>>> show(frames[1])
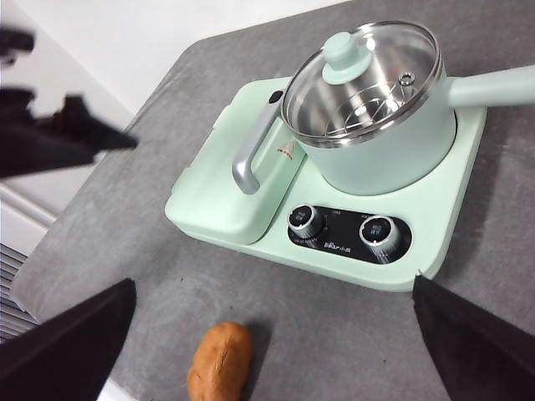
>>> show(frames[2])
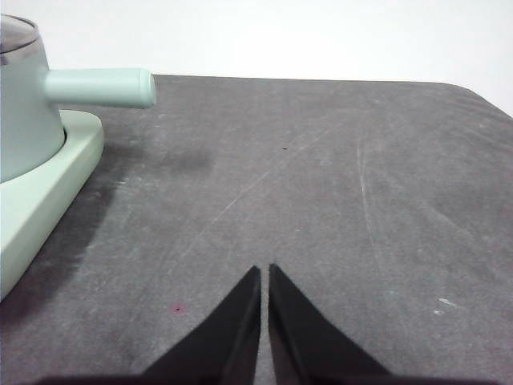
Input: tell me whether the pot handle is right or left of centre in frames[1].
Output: Right.
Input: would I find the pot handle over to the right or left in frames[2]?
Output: Left.
